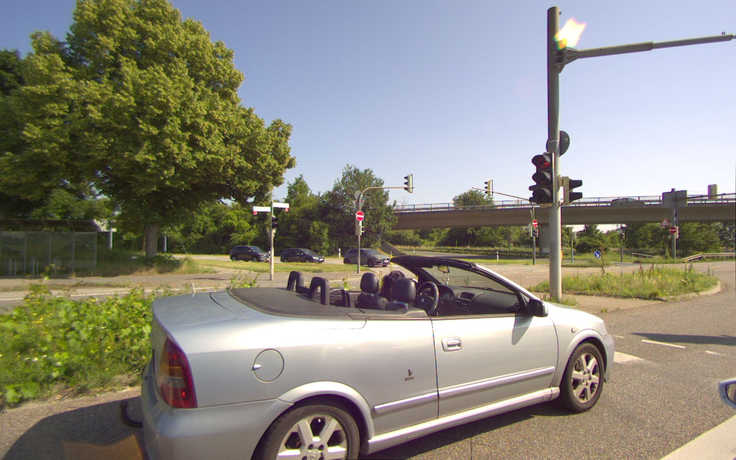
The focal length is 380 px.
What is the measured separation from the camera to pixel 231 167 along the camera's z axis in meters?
19.5

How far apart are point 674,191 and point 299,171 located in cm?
4401

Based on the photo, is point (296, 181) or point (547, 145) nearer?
point (547, 145)

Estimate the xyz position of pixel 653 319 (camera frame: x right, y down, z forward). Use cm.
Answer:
(521, 153, 696)

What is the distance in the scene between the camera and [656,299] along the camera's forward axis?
356 inches

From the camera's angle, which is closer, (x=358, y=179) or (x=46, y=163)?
(x=46, y=163)

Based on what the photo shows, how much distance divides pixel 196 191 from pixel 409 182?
525 inches

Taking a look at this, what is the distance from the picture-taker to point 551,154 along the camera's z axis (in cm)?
877

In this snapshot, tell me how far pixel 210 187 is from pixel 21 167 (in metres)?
8.23

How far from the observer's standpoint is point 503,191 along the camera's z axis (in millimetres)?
30465

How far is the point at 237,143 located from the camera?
1900cm

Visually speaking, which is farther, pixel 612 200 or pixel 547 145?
pixel 612 200

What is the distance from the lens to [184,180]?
59.0 ft

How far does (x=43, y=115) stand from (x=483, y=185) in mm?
27358

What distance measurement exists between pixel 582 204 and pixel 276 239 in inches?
1626

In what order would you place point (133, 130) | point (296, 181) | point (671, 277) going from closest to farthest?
point (671, 277) → point (133, 130) → point (296, 181)

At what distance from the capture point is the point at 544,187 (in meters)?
8.60

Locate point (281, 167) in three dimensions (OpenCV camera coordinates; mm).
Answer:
(-4990, -3541, 21223)

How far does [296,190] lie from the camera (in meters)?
53.8

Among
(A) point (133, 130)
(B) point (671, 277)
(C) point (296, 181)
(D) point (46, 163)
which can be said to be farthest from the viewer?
(C) point (296, 181)

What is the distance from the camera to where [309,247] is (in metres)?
48.4

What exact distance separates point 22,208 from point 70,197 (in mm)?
5414

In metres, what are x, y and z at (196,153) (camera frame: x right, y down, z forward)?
(-8.16, -3.57, 17.67)
